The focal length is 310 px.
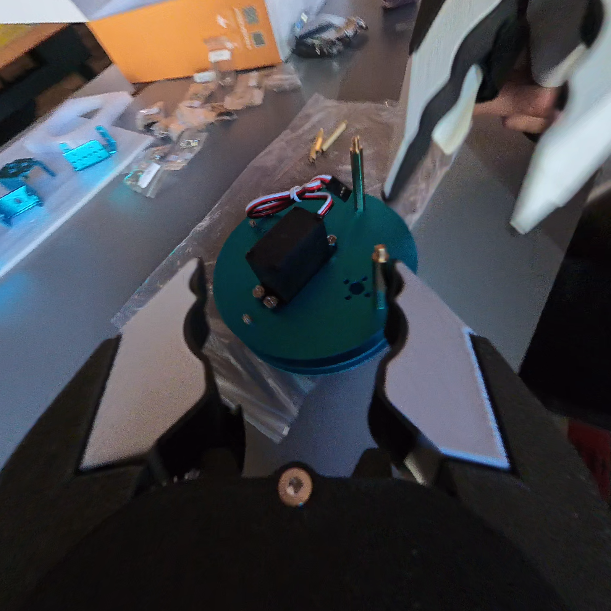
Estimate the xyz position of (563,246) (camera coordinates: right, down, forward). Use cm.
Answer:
(16.3, -3.8, 19.5)

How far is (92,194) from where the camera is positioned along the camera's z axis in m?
0.345

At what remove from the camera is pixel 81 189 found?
13.75 inches

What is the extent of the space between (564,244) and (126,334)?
0.245m

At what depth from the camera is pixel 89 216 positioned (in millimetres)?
328

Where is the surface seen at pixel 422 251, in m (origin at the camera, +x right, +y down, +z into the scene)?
(0.083, -0.039, 0.215)

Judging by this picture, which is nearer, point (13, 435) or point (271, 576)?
point (271, 576)

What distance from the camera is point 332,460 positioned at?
6.67 inches

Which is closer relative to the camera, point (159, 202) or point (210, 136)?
point (159, 202)

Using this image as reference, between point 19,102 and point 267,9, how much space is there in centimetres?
106.5

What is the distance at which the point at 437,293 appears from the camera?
0.199 metres

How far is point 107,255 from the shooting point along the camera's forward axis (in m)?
0.290

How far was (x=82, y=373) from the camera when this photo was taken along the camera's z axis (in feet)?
0.251

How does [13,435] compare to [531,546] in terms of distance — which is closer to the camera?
[531,546]

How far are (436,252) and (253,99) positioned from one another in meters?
0.306

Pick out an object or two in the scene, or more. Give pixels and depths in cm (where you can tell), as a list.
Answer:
- clear plastic bag (250, 385)
- black servo (290, 254): 14.6 cm
- teal round plate (322, 321): 15.8 cm
- short brass standoff (379, 274): 13.8 cm

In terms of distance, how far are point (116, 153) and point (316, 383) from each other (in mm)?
387

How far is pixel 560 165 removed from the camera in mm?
96
